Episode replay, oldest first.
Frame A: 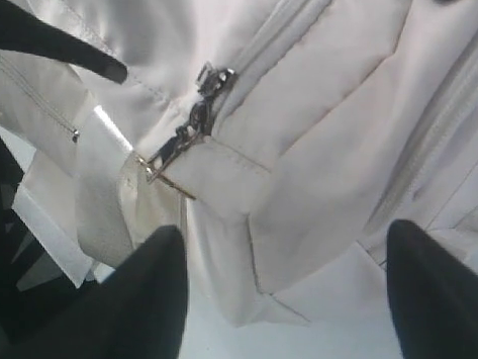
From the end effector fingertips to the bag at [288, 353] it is 8.7 inches.
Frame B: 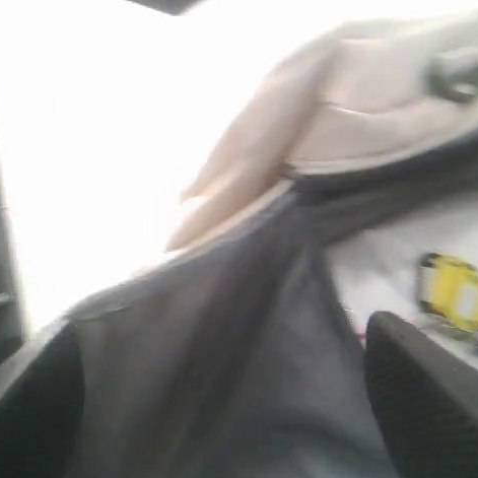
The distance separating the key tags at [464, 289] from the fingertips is 11.4 inches.
